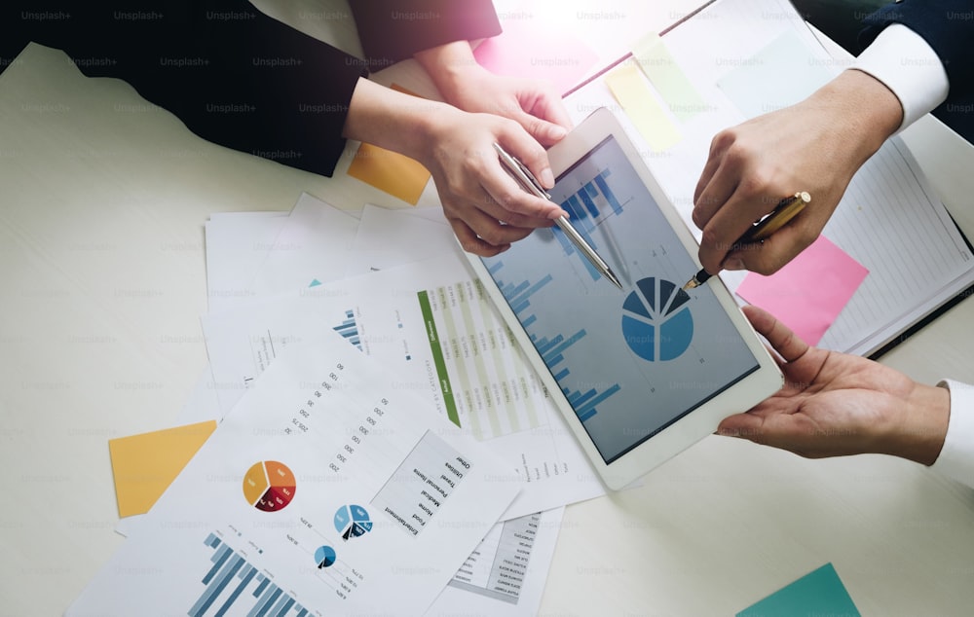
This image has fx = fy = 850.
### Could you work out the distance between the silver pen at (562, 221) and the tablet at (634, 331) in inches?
3.8 inches

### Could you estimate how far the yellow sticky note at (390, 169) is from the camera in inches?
28.3 inches

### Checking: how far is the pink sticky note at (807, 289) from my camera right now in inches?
26.8 inches

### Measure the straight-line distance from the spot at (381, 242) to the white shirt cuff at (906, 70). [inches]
16.8 inches

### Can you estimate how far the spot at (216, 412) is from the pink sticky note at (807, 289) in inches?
18.9 inches

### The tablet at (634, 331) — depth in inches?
24.7 inches

